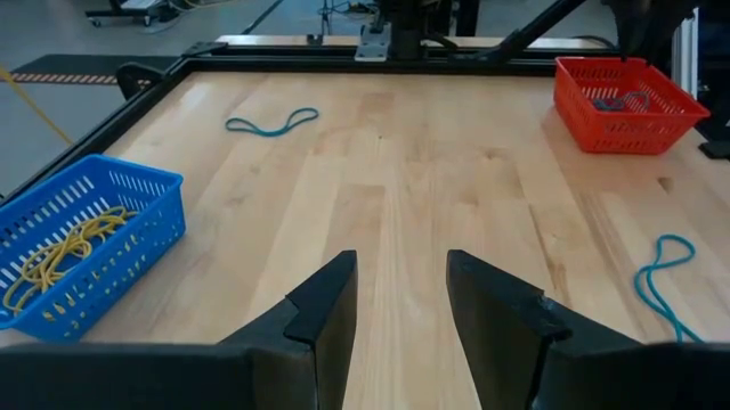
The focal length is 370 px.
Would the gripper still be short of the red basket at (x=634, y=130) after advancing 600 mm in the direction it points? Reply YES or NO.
NO
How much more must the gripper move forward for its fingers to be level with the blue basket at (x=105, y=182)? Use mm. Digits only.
235
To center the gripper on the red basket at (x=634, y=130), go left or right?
right
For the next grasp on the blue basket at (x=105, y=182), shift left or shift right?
left
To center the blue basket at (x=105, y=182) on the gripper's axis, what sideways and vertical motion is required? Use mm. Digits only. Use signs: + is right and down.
(-258, 39)
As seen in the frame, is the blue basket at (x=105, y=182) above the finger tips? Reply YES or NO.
YES
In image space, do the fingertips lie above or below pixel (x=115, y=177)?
below
